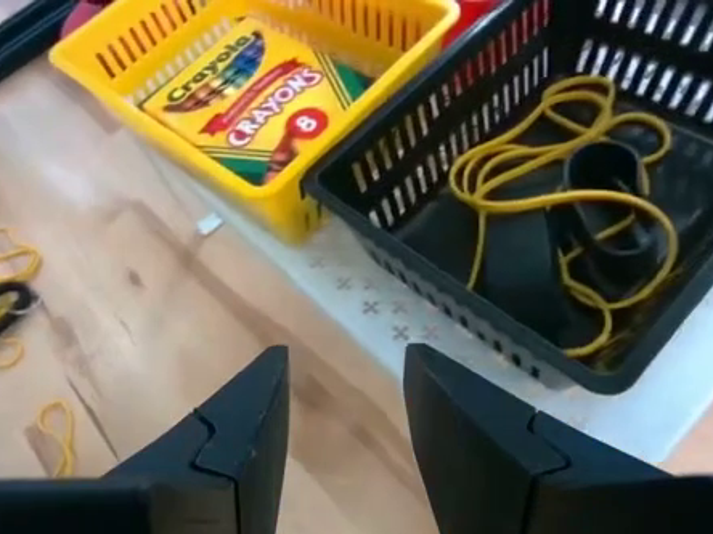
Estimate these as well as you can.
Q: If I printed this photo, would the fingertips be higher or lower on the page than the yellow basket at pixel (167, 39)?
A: Lower.
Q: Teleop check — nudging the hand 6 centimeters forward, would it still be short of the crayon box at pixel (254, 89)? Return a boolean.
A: True
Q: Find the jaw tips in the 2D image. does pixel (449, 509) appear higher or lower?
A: Lower.
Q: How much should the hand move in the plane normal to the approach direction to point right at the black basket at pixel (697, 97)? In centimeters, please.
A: Right by 14.5 centimeters / up by 5.4 centimeters.
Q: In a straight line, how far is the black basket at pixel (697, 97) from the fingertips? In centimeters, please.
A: 19.8 centimeters.
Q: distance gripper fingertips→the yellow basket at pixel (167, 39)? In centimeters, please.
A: 23.0 centimeters.
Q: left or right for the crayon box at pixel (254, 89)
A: Left.
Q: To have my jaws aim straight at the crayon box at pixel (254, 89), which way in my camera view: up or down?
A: Up.
